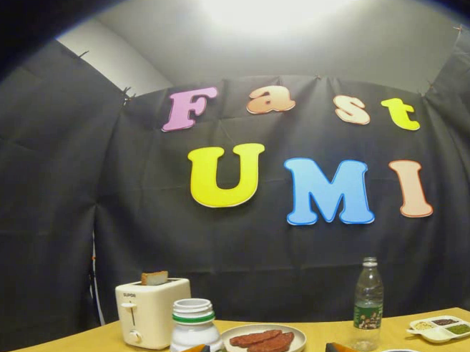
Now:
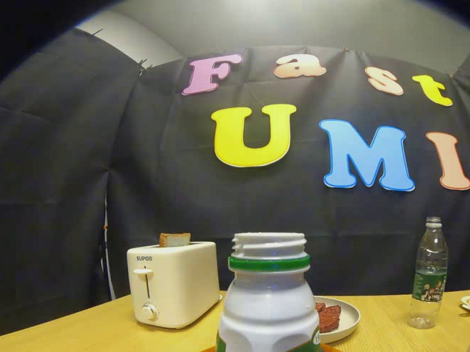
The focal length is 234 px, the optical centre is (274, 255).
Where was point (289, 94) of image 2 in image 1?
[259, 130]
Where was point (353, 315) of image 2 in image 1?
[301, 340]
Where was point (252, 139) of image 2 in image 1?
[224, 180]
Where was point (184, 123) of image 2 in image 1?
[163, 160]
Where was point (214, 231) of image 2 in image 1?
[191, 266]
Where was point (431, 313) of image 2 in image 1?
[372, 338]
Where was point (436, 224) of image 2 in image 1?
[372, 263]
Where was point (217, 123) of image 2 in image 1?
[193, 163]
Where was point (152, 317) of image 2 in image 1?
[137, 340]
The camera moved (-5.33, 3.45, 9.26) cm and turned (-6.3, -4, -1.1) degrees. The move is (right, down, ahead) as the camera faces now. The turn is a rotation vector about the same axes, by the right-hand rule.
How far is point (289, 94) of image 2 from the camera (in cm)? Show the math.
Match in image 1: (259, 130)
Lens distortion: too large to triangulate
Depth by eye ≈ 71.2 cm
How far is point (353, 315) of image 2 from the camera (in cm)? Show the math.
Match in image 1: (301, 340)
Lens distortion: too large to triangulate
Depth by eye ≈ 37.9 cm
